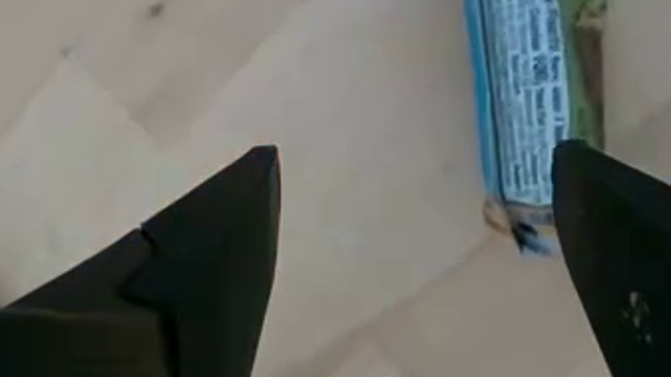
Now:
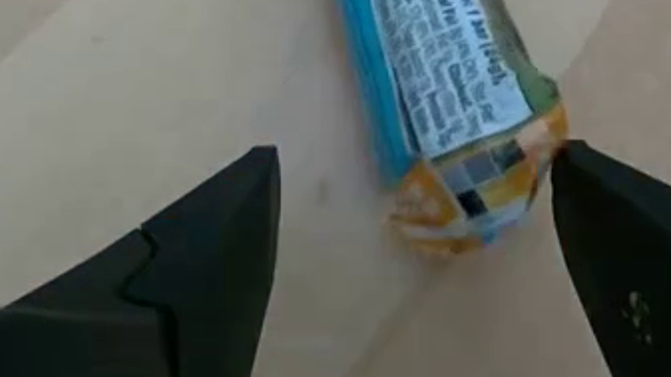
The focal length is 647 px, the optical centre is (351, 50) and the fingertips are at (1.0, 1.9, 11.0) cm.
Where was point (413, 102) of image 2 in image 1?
[505, 163]
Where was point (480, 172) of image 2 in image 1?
[536, 220]
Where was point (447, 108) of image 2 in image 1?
[524, 178]
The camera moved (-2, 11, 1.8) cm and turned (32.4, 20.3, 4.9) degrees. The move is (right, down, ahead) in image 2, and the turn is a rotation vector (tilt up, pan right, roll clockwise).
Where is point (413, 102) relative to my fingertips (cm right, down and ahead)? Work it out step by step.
In image 1: (505, 163)
Lens distortion: small
With the camera's turn undone = (505, 163) rotated by (-32.4, -20.3, -4.9) degrees = (308, 622)
Parallax in y = 622 - 102 = 520 px
Pixels from centre = 622 - 50 = 572 px
Depth = (focal length * move down - pixels from centre * move ahead) / parallax = (647 * 11 - 572 * 1.8) / 520 = (7117 - 1029.6) / 520 = 6087.4 / 520 = 11.7 cm
Right of the camera = (x - centre x) * depth / focal length = (413 - 351) * 11.7 / 647 = 1.1 cm
Down from the camera = (y - centre y) * depth / focal length = (102 - 50) * 11.7 / 647 = 0.9 cm
From the fingertips = (right, down, depth) - fingertips = (1.1, 0.9, 11.7) - (1.0, 1.9, 11.0) = (0.1, -1.0, 0.7) cm
Between the fingers? maybe
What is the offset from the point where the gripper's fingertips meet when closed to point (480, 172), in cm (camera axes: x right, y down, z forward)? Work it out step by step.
In image 1: (536, 220)
Lens distortion: small
With the camera's turn undone = (536, 220) rotated by (-32.4, -20.3, -4.9) degrees = (359, 708)
Parallax in y = 708 - 172 = 536 px
Pixels from centre = 708 - 50 = 658 px
Depth = (focal length * move down - pixels from centre * move ahead) / parallax = (647 * 11 - 658 * 1.8) / 536 = (7117 - 1184.4) / 536 = 5932.6 / 536 = 11.1 cm
Right of the camera = (x - centre x) * depth / focal length = (480 - 351) * 11.1 / 647 = 2.2 cm
Down from the camera = (y - centre y) * depth / focal length = (172 - 50) * 11.1 / 647 = 2.1 cm
From the fingertips = (right, down, depth) - fingertips = (2.2, 2.1, 11.1) - (1.0, 1.9, 11.0) = (1.2, 0.2, 0.1) cm
Between the fingers? yes
